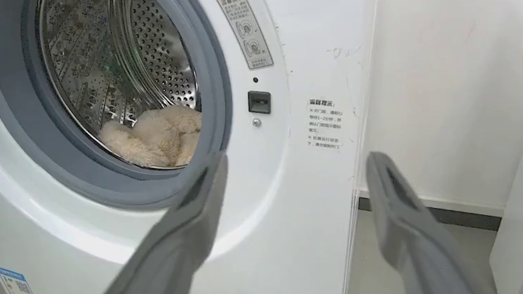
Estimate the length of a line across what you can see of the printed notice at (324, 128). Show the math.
Actual size ≈ 4.7 cm
Edge pixels: (324, 148), (325, 99)
Size in the image = √((325 − 324)² + (148 − 99)²) = 49 px
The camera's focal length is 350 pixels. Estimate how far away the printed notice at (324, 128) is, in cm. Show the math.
Depth = focal length × actual size / size in the image = 350 × 4.7 / 49 = 33.6 cm
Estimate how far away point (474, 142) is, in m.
0.811
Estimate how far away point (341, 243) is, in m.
0.374
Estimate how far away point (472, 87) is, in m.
0.759
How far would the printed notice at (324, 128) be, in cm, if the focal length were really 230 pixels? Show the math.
Depth = focal length × actual size / size in the image = 230 × 4.7 / 49 = 22.1 cm
